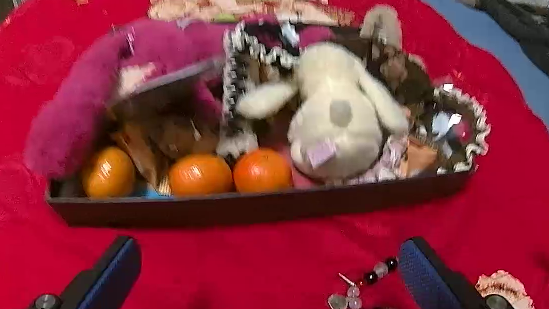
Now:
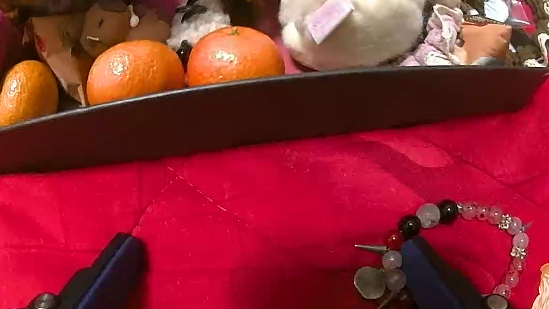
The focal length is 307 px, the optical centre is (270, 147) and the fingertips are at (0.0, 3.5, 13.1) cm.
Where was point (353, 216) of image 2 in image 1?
[332, 267]
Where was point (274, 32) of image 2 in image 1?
[284, 147]
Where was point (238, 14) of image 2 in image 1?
[261, 130]
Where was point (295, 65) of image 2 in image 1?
[299, 173]
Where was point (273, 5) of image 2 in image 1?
[284, 124]
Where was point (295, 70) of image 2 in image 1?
[296, 174]
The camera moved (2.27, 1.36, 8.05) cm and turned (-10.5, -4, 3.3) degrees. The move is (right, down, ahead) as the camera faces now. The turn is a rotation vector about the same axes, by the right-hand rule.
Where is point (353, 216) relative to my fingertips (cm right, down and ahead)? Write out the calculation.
Match in image 1: (332, 267)
Lens distortion: too large to triangulate
Estimated depth ≈ 10.9 cm
Right of the camera ≈ 3.1 cm
Down from the camera ≈ 2.6 cm
From the fingertips = (right, down, depth) − fingertips = (3.1, 2.6, 10.9) − (0.0, 3.5, 13.1) = (3.1, -0.9, -2.2) cm
Between the fingers? maybe
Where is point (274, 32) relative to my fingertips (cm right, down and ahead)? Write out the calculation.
Match in image 1: (284, 147)
Lens distortion: too large to triangulate
Estimated depth ≈ 15.0 cm
Right of the camera ≈ 0.2 cm
Down from the camera ≈ -5.9 cm
From the fingertips = (right, down, depth) − fingertips = (0.2, -5.9, 15.0) − (0.0, 3.5, 13.1) = (0.2, -9.4, 1.9) cm
Between the fingers? no
